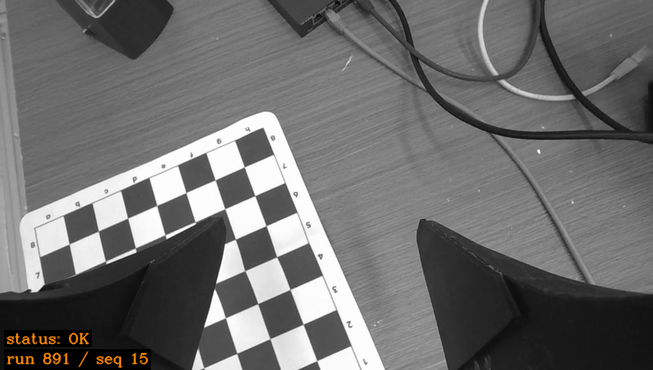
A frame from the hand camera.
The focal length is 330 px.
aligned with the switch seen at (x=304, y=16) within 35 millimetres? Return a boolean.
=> false
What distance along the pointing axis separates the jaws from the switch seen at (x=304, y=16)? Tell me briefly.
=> Looks like 335 millimetres.
